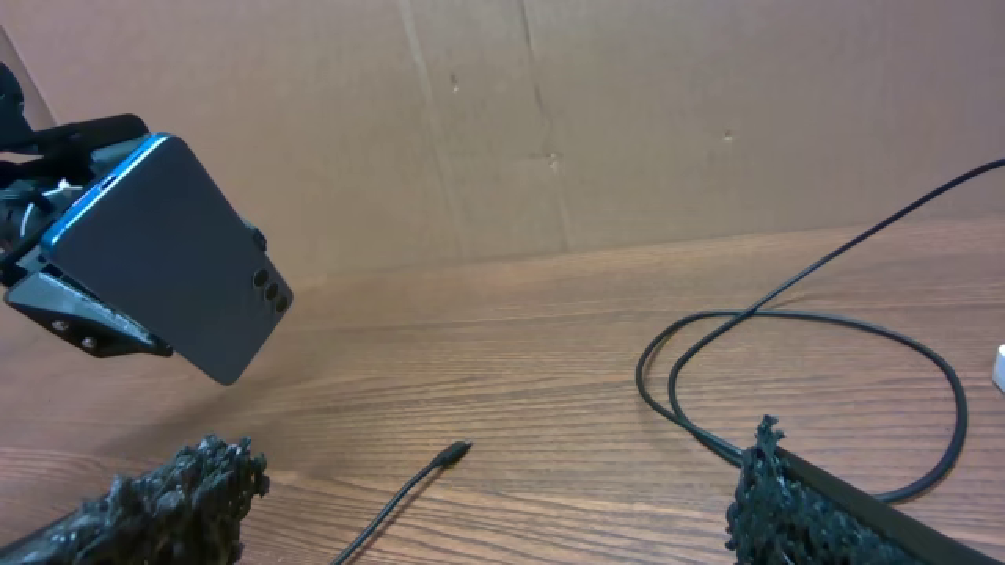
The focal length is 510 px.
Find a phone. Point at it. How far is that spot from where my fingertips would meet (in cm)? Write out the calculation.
Where the fingertips would meet: pixel (497, 467), depth ≈ 9.5 cm
Phone: pixel (151, 242), depth ≈ 24.3 cm
Ahead = object depth − fingertip depth = 24.3 − 9.5 = 14.8 cm
Right of the fingertips ≈ -16.6 cm
Down from the fingertips ≈ -5.3 cm
Straight-line distance = √(ahead² + right² + down²) = √(14.8² + (-16.6)² + (-5.3)²) = 22.9 cm
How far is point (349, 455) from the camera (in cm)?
39.7
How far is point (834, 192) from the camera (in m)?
0.529
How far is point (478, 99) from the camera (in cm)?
60.1
